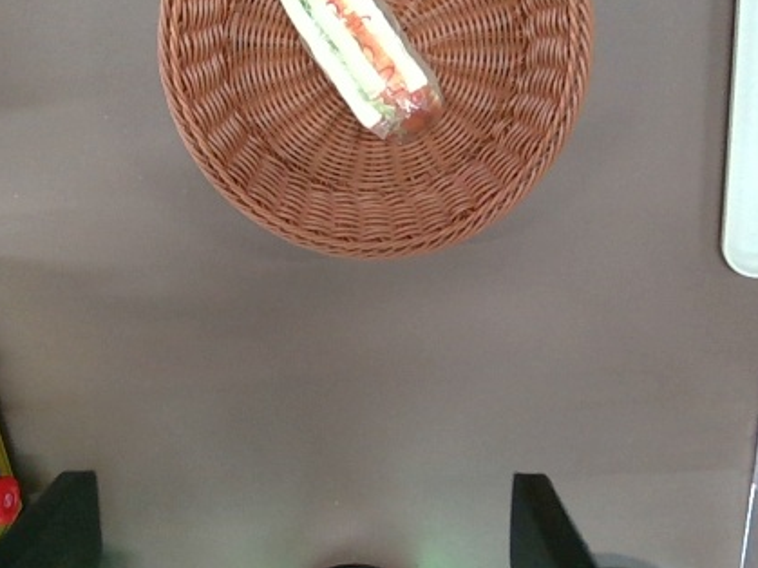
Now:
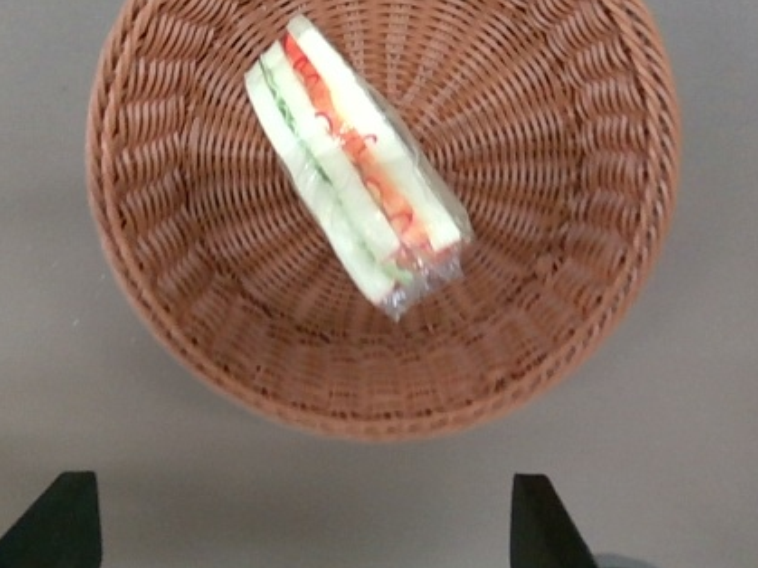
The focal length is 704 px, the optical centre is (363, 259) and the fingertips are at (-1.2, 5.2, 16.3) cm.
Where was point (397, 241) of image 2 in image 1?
[384, 85]
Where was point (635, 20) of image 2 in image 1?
out of view
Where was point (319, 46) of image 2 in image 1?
out of view
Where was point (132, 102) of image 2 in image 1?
out of view
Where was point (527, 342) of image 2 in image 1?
[484, 185]
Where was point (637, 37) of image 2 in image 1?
out of view
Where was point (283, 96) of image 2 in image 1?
out of view
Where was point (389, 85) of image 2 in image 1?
out of view
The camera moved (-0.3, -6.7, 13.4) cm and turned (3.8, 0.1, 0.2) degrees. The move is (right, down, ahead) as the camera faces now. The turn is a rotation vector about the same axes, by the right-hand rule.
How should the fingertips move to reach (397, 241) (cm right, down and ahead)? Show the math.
Same point in image 1: (384, 85)
Lens distortion: small
Without the rotation = (384, 85) rotated by (-3.8, -0.1, -0.2) degrees = (382, 134)
Disparity in y = 134 - 241 = -107 px
Pixels from centre = 134 - 259 = -125 px
Depth = (focal length * move down - pixels from centre * move ahead) / disparity = (704 * (-6.7) - (-125) * 13.4) / (-107) = (-4716.8 - (-1675)) / (-107) = -3041.8 / (-107) = 28.4 cm
Right of the camera = (x - centre x) * depth / focal length = (397 - 363) * 28.4 / 704 = 1.4 cm
Down from the camera = (y - centre y) * depth / focal length = (241 - 259) * 28.4 / 704 = -0.7 cm
From the fingertips = (right, down, depth) - fingertips = (1.4, -0.7, 28.4) - (-1.2, 5.2, 16.3) = (2.6, -5.9, 12.1) cm
Between the fingers? no
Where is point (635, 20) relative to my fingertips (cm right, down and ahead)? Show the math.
Same point in image 1: out of view, so can't triangulate
Depth by eye ~ 32.2 cm
Right of the camera ~ 12.6 cm
Down from the camera ~ -11.0 cm
From the fingertips = (right, down, depth) - fingertips = (12.6, -11.0, 32.2) - (-1.2, 5.2, 16.3) = (13.8, -16.2, 15.9) cm
Between the fingers? no
